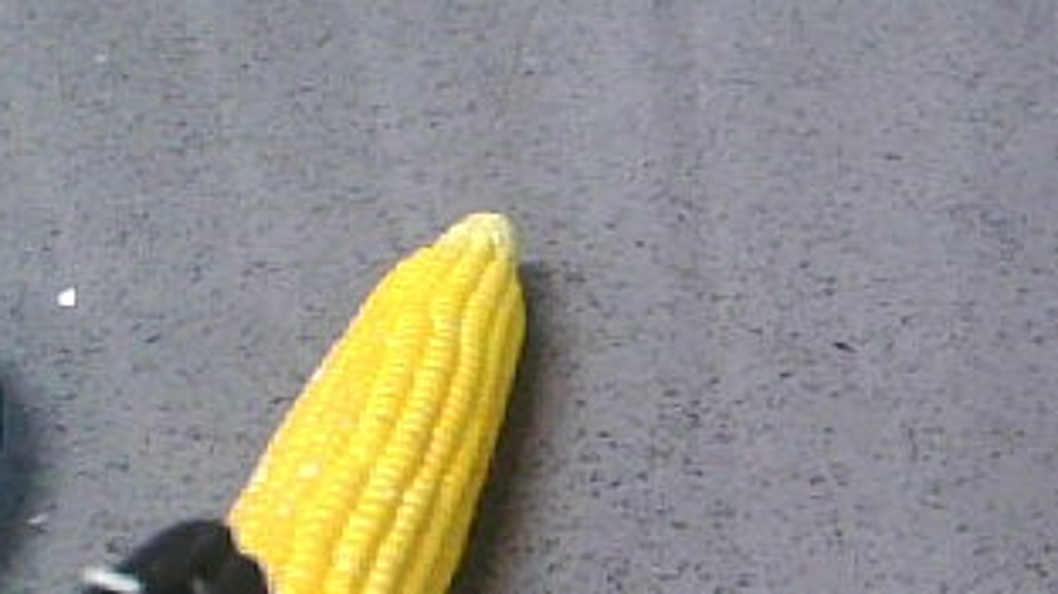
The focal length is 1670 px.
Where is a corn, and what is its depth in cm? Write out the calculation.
Location: (357, 500)
Edges: (262, 461), (467, 532)
Apparent size = sqrt((467 - 262)**2 + (532 - 461)**2) = 217 px
True size ~ 4.8 cm
Distance from the camera = focal length * true size / apparent size = 1670 * 4.8 / 217 = 36.9 cm
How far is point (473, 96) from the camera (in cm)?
58.4
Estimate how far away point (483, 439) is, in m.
0.404
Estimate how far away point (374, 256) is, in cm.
50.9
